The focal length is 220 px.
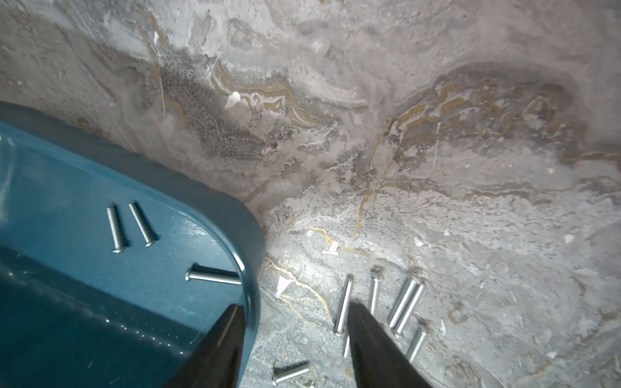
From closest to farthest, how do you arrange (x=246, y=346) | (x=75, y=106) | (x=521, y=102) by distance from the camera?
1. (x=246, y=346)
2. (x=521, y=102)
3. (x=75, y=106)

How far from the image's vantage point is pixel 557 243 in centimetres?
14.6

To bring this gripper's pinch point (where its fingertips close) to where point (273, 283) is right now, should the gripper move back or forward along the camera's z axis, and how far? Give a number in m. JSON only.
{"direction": "forward", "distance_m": 0.075}

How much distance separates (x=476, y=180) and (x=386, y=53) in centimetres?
9.6

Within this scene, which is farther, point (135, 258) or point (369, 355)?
point (135, 258)

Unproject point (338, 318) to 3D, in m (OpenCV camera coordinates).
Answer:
(0.029, 0.090, 0.166)

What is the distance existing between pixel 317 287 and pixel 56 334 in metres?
0.204

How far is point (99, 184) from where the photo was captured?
16.3 centimetres

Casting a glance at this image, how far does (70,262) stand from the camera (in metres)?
0.179

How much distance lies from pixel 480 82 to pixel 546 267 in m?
0.127

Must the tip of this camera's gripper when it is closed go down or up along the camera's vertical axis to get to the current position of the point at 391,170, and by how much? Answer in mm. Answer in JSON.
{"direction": "up", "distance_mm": 65}

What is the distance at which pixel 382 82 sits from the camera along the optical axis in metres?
0.137

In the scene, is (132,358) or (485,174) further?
(132,358)

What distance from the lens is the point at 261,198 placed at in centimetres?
15.8

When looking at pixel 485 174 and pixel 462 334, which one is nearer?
pixel 485 174

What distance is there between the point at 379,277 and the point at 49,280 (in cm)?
26.8

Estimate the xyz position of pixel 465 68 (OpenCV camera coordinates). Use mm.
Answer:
(100, -70, 131)

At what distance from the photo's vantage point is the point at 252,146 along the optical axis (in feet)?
0.497

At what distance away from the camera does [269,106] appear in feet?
0.477

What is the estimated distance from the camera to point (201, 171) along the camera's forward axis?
0.157 m

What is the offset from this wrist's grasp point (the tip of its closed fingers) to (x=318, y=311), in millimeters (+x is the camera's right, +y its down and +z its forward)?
(14, 37, 76)

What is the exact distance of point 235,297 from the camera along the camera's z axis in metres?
0.173

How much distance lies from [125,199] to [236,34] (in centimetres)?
13.7

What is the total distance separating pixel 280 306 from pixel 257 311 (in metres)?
0.084

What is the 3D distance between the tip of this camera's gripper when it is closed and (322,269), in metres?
0.071

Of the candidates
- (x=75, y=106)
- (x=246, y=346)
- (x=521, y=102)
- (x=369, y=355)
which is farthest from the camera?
(x=75, y=106)

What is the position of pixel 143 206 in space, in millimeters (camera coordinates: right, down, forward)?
(-118, 10, 164)
